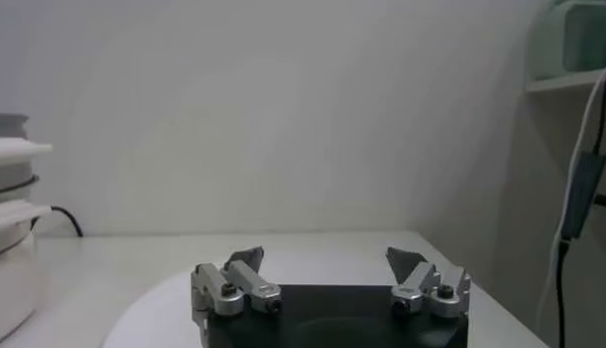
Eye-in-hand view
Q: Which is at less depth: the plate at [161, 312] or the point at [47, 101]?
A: Of the plate at [161, 312] and the point at [47, 101], the one in front from the camera's view is the plate at [161, 312].
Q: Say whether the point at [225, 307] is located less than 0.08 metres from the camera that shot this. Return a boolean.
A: False
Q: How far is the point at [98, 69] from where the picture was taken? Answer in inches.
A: Seen from the camera, the point at [98, 69] lies at a depth of 22.4 inches.
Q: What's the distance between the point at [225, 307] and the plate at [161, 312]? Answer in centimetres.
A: Taking depth into account, the point at [225, 307] and the plate at [161, 312] are 23.4 centimetres apart.
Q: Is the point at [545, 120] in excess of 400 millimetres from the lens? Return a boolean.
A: True
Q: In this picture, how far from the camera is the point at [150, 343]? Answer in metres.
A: The estimated depth of the point at [150, 343] from the camera is 0.288 metres.
